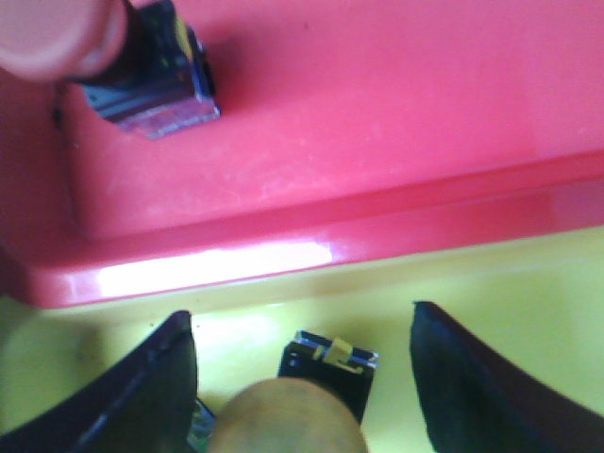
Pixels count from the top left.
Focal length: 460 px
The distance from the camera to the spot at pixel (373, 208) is 16 centimeters.
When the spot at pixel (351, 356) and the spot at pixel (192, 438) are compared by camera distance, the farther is the spot at pixel (192, 438).
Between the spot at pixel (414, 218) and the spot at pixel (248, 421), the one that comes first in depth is the spot at pixel (248, 421).
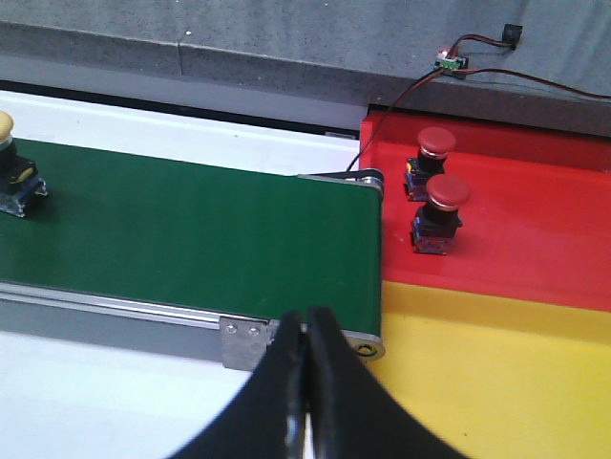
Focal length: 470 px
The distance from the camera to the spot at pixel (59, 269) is 34 centimeters.
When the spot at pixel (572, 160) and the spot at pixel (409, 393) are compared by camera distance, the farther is the spot at pixel (572, 160).
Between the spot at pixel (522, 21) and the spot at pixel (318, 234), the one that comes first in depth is the spot at pixel (318, 234).
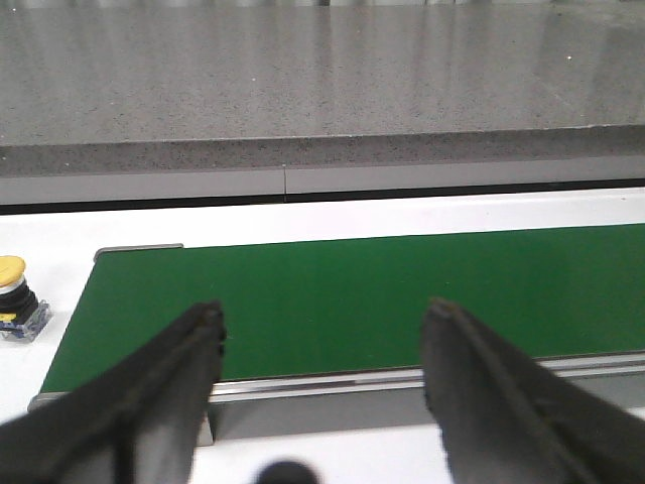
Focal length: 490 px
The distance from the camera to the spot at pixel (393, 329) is 38 centimeters.
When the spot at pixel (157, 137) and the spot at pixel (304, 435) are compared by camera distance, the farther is the spot at pixel (157, 137).
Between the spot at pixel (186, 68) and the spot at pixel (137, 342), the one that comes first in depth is the spot at pixel (137, 342).
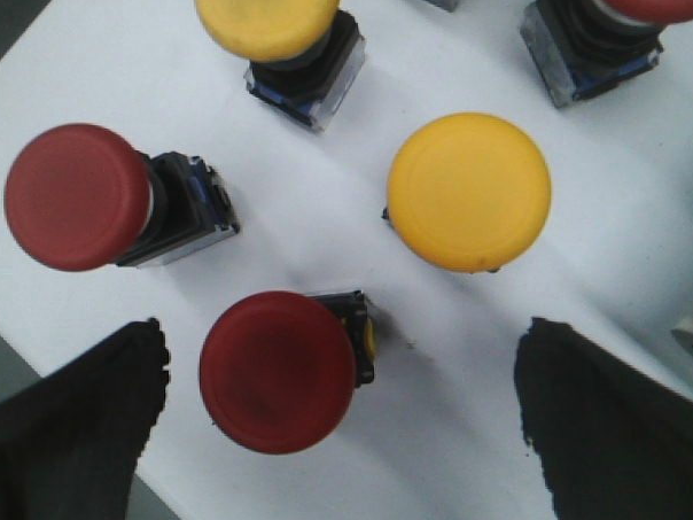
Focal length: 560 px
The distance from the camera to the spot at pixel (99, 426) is 9 centimeters.
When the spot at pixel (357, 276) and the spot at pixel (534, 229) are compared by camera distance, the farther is the spot at pixel (357, 276).
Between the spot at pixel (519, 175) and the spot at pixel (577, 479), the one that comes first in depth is the spot at pixel (577, 479).
